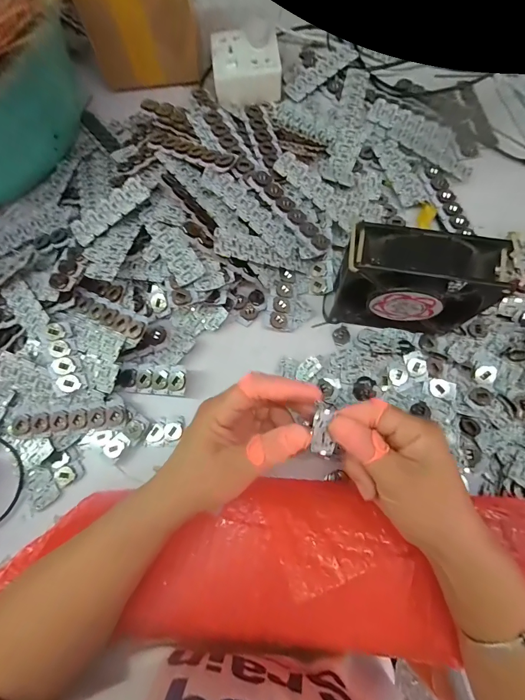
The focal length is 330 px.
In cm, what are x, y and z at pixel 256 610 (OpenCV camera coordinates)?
(-0.5, 21.3, 26.9)

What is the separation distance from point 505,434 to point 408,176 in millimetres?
299

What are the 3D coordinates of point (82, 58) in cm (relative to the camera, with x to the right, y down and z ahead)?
(-28.4, -46.1, 52.5)

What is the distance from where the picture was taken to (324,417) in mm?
239

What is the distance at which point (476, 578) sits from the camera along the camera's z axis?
21.5 cm

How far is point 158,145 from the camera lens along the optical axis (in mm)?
367

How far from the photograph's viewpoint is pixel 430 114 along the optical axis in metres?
0.412

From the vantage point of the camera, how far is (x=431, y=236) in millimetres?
245

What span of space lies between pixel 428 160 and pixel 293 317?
0.840 feet

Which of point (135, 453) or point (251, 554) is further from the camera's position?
point (135, 453)

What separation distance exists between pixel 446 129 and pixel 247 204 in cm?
27.4

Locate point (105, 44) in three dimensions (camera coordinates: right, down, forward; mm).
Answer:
(-193, -375, 407)

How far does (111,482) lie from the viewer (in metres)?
0.325

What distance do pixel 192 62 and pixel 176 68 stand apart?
0.023m

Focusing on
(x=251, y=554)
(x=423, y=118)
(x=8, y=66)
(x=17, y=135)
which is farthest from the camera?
(x=423, y=118)

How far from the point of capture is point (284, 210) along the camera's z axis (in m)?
0.347

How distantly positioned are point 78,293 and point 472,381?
1.340 feet

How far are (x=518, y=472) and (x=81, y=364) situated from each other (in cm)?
41.3

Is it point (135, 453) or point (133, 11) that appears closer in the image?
point (135, 453)

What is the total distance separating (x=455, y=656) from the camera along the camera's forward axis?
0.260 m

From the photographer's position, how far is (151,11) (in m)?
0.387

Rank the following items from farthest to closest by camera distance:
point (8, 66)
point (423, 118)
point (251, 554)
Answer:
point (423, 118), point (8, 66), point (251, 554)

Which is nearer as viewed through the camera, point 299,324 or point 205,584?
point 205,584
